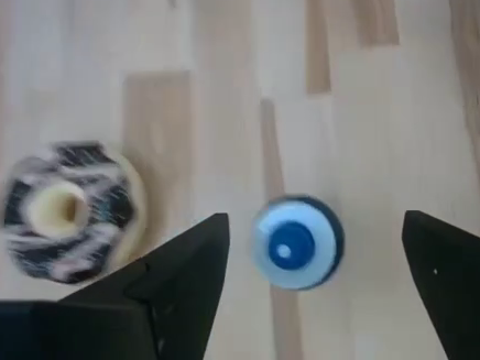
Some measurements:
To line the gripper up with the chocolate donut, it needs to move 0.129 m left.
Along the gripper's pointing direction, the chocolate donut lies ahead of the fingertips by 0.079 m.
